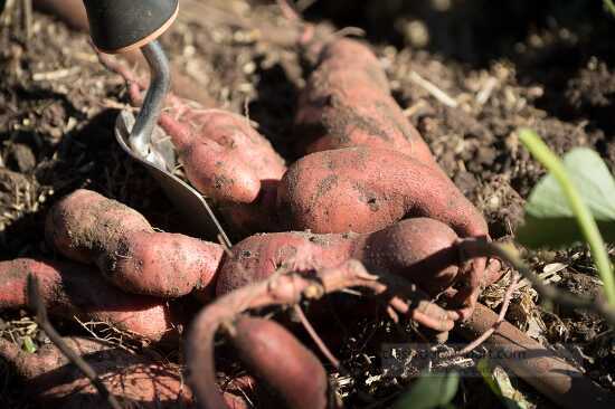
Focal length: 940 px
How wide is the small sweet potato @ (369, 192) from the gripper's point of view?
The small sweet potato @ (369, 192) is roughly 4.9 cm across.
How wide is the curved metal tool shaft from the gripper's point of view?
The curved metal tool shaft is roughly 1.2 cm across.
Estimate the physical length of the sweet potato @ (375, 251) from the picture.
Along its longest axis, the sweet potato @ (375, 251) measures 15.0 cm.
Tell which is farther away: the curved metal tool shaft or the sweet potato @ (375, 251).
Out of the curved metal tool shaft and the sweet potato @ (375, 251), the one further from the camera is the curved metal tool shaft.
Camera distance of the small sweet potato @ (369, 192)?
The range from the camera to the small sweet potato @ (369, 192) is 55.7 cm.
